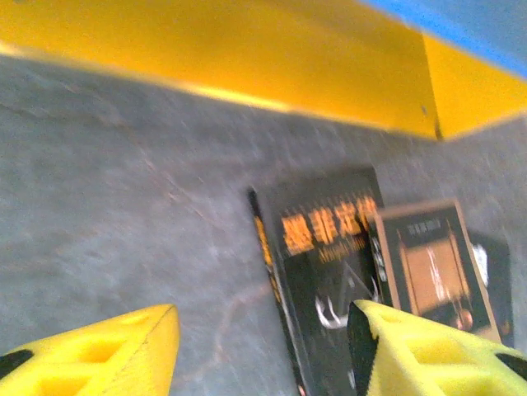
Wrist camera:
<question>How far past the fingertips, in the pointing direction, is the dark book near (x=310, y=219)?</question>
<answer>7.0 in</answer>
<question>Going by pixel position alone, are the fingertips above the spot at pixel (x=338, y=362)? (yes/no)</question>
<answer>Yes</answer>
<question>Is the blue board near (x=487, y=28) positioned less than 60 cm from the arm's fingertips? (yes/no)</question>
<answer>Yes</answer>
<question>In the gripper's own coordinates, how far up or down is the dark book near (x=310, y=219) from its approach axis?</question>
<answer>2.6 in down</answer>
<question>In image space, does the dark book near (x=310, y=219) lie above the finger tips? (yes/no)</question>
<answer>Yes</answer>
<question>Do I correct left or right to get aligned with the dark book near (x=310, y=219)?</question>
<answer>Right</answer>
